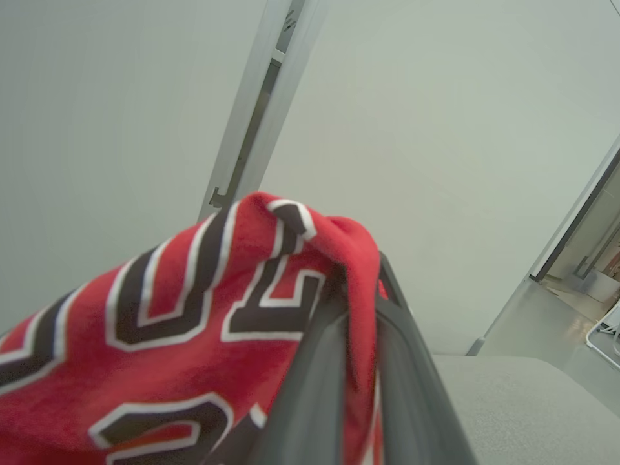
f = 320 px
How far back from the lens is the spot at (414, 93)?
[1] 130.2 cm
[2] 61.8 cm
2
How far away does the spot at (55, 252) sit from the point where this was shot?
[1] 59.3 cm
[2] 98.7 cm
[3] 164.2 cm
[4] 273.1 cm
1
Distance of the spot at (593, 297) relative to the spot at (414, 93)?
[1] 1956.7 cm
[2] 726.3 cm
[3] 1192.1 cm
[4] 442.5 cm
4
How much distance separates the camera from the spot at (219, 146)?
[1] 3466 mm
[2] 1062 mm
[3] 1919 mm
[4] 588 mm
4
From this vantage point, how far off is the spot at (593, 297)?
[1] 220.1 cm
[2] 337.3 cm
2
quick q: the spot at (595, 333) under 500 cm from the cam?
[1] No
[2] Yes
2
